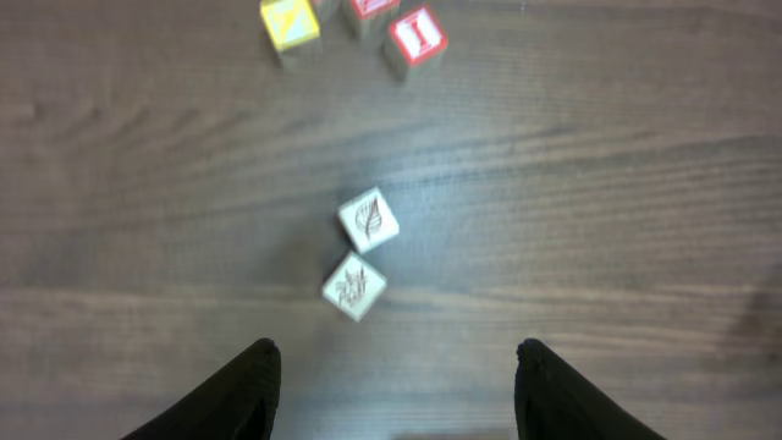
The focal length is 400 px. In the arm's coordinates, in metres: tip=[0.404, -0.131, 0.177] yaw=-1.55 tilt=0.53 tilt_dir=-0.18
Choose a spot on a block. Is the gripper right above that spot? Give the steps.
Block: at (354, 287)
Where the gripper would land: (362, 289)
Error right in the picture ~ -0.005 m
Error up in the picture ~ 0.001 m
Picture right, in the arm's axes = (cos(yaw), sin(yaw)) = (cos(-1.55), sin(-1.55)) = (0.021, -1.000)
Picture up, in the arm's axes = (-sin(yaw), cos(yaw)) = (1.000, 0.021)
Move = error right * picture right + error up * picture up = -0.005 * (0.021, -1.000) + 0.001 * (1.000, 0.021) = (0.001, 0.005) m
Target = tip + move = (0.404, -0.131) + (0.001, 0.005) = (0.405, -0.126) m
Distance to move = sqrt(0.001**2 + 0.005**2) = 0.005 m
Lined up (within 0.02 m)? 0.005 < 0.02, so yes
